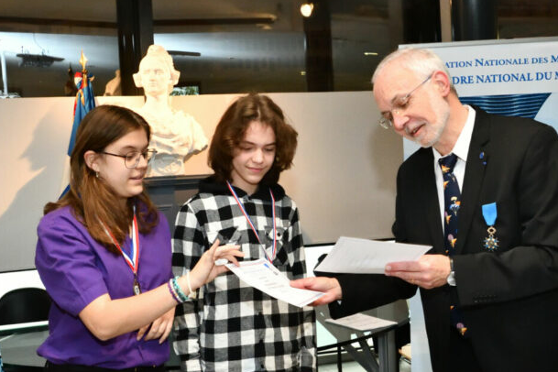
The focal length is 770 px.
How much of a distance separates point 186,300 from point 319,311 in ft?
6.69

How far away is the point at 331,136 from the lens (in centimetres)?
616

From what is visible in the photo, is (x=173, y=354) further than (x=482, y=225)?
Yes

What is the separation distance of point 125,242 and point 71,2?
3972 mm

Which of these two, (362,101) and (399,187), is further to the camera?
(362,101)

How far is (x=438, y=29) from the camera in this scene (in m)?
6.48

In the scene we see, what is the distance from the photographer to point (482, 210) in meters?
2.08

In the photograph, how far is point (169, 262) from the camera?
2.22 meters

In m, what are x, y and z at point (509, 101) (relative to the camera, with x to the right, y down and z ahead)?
(1.24, -0.45, 4.20)

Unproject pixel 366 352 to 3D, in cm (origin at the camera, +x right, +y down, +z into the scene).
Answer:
(46, 87, 403)

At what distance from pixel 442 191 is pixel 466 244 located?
7.8 inches

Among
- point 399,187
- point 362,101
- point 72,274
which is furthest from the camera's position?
point 362,101

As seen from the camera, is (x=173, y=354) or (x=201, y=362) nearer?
(x=201, y=362)

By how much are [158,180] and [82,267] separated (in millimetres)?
2998

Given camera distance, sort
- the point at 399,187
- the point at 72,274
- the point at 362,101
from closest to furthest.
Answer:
the point at 72,274
the point at 399,187
the point at 362,101

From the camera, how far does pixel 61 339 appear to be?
207 centimetres

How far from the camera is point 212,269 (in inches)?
81.2

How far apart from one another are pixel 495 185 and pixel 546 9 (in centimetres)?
500

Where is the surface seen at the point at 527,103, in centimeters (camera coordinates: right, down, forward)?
(133, -44, 421)

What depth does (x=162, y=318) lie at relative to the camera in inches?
84.3

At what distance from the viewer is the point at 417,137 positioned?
2.20 metres

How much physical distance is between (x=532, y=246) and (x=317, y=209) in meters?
4.17

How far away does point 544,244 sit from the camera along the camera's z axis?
2000 millimetres
